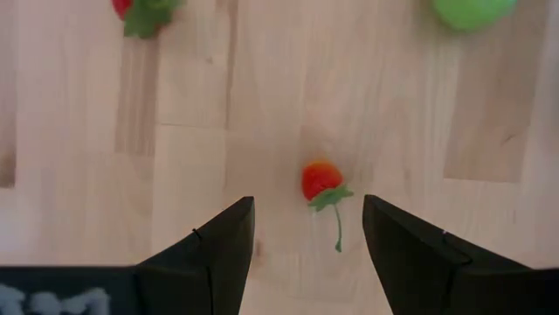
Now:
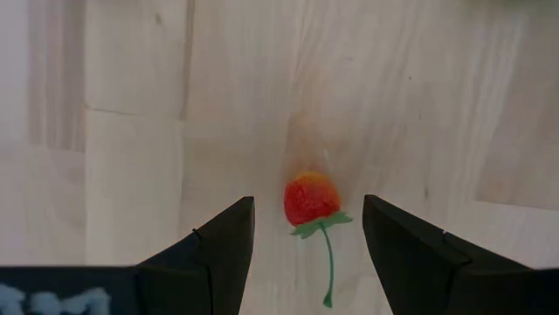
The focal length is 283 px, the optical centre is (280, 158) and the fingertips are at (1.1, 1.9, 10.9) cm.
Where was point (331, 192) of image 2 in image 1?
[335, 173]
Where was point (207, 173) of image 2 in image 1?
[242, 166]
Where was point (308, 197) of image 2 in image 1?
[318, 177]
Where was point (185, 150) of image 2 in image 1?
[227, 151]
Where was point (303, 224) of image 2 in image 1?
[316, 197]
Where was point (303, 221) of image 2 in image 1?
[316, 195]
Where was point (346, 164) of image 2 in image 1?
[345, 155]
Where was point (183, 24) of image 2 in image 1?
[227, 63]
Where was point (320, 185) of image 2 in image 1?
[326, 168]
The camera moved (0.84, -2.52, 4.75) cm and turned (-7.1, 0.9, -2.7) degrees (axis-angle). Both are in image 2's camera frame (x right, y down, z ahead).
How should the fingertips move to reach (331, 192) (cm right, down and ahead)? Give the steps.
In image 1: (335, 173)
Lens distortion: small
Without the rotation = (335, 173) rotated by (7.1, -0.9, 2.7) degrees = (330, 140)
Disparity in y = 140 - 192 = -52 px
Pixels from centre = 140 - 158 = -18 px
Depth = (focal length × move down - pixels from centre × move ahead) / disparity = (283 × (-2.52) - (-18) × 4.75) / (-52) = (-713.16 - (-85.5)) / (-52) = -627.66 / (-52) = 12.1 cm
Right of the camera = (x - centre x) × depth / focal length = (331 - 280) × 12.1 / 283 = 2.2 cm
Down from the camera = (y - centre y) × depth / focal length = (192 - 158) × 12.1 / 283 = 1.5 cm
From the fingertips = (right, down, depth) - fingertips = (2.2, 1.5, 12.1) - (1.1, 1.9, 10.9) = (1.1, -0.4, 1.2) cm
Between the fingers? maybe
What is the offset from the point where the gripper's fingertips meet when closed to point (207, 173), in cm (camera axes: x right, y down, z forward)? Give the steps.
In image 1: (242, 166)
Lens distortion: small
Without the rotation = (242, 166) rotated by (7.1, -0.9, 2.7) degrees = (238, 129)
Disparity in y = 129 - 173 = -44 px
Pixels from centre = 129 - 158 = -29 px
Depth = (focal length × move down - pixels from centre × move ahead) / disparity = (283 × (-2.52) - (-29) × 4.75) / (-44) = (-713.16 - (-137.75)) / (-44) = -575.41 / (-44) = 13.1 cm
Right of the camera = (x - centre x) × depth / focal length = (207 - 280) × 13.1 / 283 = -3.4 cm
Down from the camera = (y - centre y) × depth / focal length = (173 - 158) × 13.1 / 283 = 0.7 cm
From the fingertips = (right, down, depth) - fingertips = (-3.4, 0.7, 13.1) - (1.1, 1.9, 10.9) = (-4.5, -1.2, 2.2) cm
Between the fingers? no
